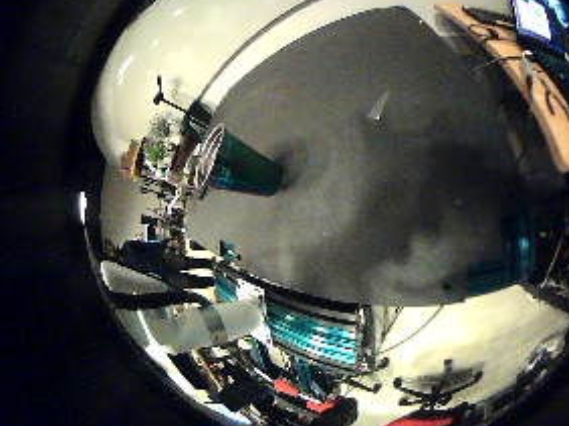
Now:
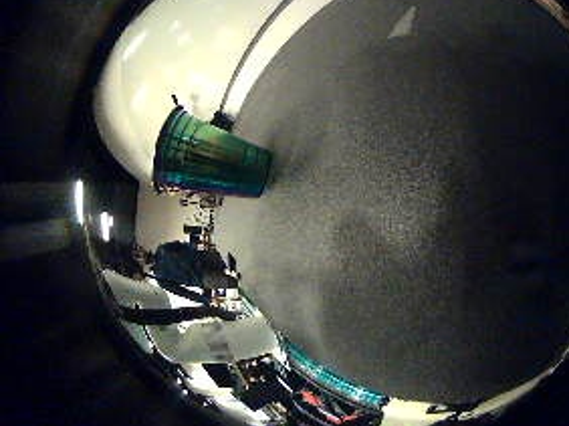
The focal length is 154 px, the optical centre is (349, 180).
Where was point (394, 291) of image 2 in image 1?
[359, 236]
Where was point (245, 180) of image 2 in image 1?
[267, 184]
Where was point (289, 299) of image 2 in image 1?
[301, 256]
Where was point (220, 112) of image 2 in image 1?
[198, 102]
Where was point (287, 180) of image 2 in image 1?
[300, 187]
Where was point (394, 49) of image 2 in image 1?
[369, 125]
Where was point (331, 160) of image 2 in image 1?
[331, 181]
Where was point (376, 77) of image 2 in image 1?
[357, 142]
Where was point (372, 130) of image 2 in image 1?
[353, 171]
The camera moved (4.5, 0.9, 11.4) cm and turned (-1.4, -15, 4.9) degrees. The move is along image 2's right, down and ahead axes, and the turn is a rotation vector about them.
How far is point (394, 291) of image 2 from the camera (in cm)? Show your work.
In image 1: (359, 236)
Lens distortion: too large to triangulate
Depth ≈ 5.9 cm
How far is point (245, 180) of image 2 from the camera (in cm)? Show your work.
In image 1: (267, 184)
Lens distortion: too large to triangulate
Depth ≈ 14.9 cm
